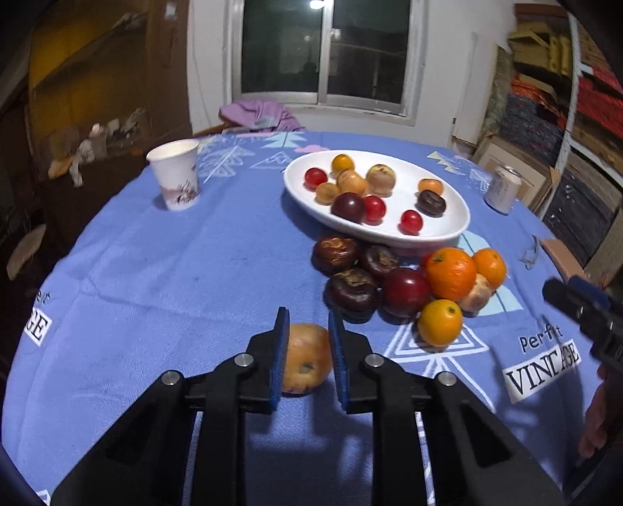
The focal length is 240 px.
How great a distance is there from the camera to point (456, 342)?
0.166 m

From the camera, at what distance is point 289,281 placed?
210 millimetres

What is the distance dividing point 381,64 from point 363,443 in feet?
5.539

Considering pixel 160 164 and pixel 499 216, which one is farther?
pixel 499 216

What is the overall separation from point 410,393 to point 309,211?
0.208 m

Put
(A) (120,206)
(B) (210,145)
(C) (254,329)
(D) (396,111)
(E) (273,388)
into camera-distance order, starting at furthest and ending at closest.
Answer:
(D) (396,111) → (B) (210,145) → (A) (120,206) → (C) (254,329) → (E) (273,388)

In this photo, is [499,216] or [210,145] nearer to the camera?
[499,216]

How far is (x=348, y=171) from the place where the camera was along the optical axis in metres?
0.282

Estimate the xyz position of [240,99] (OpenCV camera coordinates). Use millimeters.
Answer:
(-427, -995, 1240)

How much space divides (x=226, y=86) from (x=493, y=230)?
147.7cm

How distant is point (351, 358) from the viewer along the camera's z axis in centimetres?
8.1

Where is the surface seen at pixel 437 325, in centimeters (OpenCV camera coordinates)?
(9.3, 5.0, 15.0)

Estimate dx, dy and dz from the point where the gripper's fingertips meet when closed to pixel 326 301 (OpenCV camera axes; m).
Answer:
(0.016, 0.002, 0.065)

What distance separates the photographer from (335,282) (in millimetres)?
187

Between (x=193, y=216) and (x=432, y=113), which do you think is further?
(x=432, y=113)

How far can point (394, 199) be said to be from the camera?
1.049 feet

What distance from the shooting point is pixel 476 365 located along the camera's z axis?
0.148 metres

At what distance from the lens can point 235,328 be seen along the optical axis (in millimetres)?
171

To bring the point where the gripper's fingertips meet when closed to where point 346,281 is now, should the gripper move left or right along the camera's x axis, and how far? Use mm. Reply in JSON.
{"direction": "right", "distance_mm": 31}

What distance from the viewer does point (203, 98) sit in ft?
3.588

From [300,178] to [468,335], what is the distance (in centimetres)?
27.8

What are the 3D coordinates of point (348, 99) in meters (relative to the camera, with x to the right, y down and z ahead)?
(0.253, -0.974, 1.241)

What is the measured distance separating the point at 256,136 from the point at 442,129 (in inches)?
52.17

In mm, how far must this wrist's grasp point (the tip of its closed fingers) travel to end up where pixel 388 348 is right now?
78

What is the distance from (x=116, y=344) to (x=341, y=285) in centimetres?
19.7

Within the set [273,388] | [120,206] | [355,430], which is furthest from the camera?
[120,206]

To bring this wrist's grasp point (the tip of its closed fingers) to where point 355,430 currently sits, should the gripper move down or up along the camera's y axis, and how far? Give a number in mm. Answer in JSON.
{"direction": "down", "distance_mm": 73}
